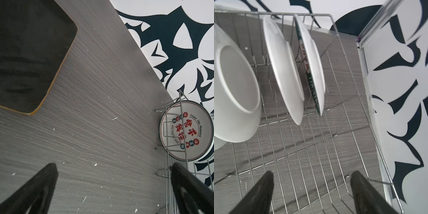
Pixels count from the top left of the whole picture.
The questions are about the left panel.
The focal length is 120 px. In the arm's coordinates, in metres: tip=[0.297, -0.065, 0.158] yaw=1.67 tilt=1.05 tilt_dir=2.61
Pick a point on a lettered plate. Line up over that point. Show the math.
Lettered plate: at (187, 131)
Spot straight below the gripper: (44, 157)
Offset right in the image ≈ 0.419 m
Offset up in the image ≈ 0.055 m
Image right, in the arm's axes = (cos(yaw), sin(yaw)) = (cos(1.67), sin(1.67)) = (-0.099, 0.995)
Image up, in the arm's axes = (-sin(yaw), cos(yaw)) = (-0.995, -0.099)
Move = offset right × image right + offset up × image up = 0.419 × (-0.099, 0.995) + 0.055 × (-0.995, -0.099) = (-0.096, 0.411) m
Target = tip + move = (0.297, -0.065) + (-0.096, 0.411) = (0.201, 0.346) m
Length of the move = √((-0.096)² + 0.411²) = 0.422 m
Lined up before moving (within 0.02 m)? 0.422 ≥ 0.02, so no
